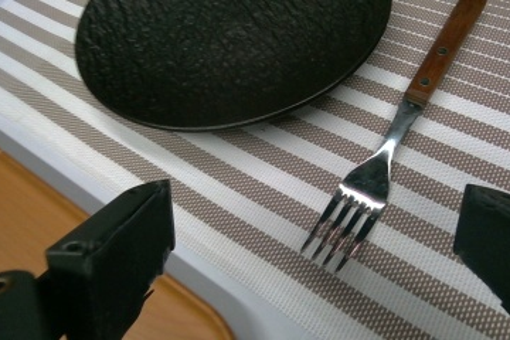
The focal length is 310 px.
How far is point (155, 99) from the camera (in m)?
0.181
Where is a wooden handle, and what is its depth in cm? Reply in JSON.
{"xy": [463, 17], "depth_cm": 18.8}
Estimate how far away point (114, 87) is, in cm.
18.6
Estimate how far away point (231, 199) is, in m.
0.165
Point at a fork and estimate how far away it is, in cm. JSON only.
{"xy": [359, 201], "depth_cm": 15.4}
